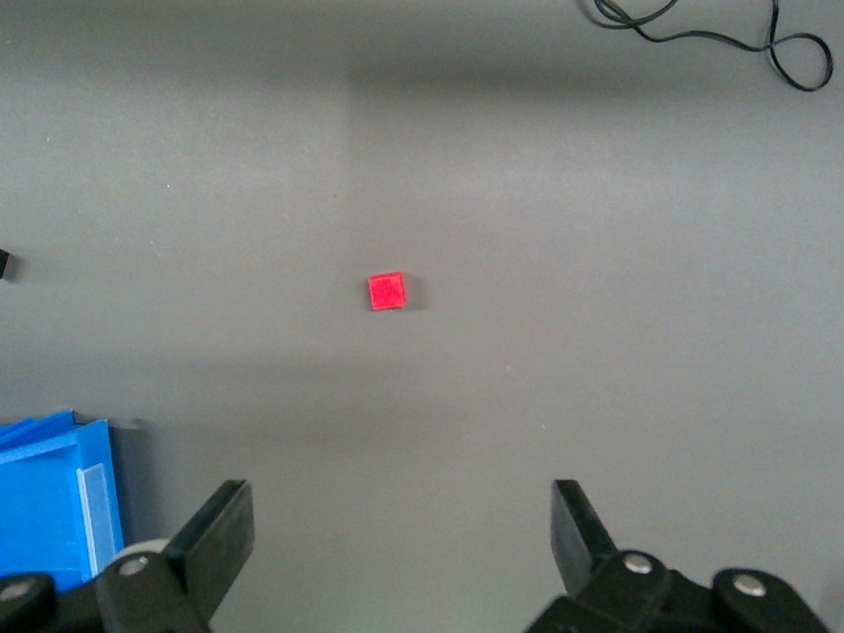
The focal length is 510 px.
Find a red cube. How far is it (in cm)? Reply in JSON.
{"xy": [388, 296], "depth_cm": 58.3}
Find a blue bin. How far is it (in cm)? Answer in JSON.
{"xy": [60, 513], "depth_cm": 67.4}
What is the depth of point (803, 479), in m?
0.627
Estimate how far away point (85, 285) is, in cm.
62.3
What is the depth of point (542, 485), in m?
0.645
